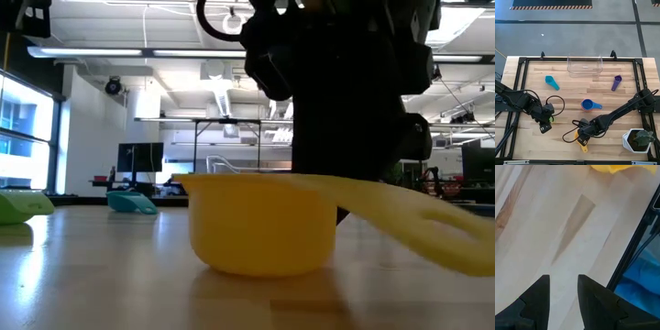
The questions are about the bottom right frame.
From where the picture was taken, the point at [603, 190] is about 305 mm away.
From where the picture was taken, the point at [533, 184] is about 245 mm away.
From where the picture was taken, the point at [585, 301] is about 91 mm away.
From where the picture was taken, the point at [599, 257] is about 325 mm away.
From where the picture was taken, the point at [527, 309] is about 62 mm away.
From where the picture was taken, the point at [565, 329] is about 317 mm away.
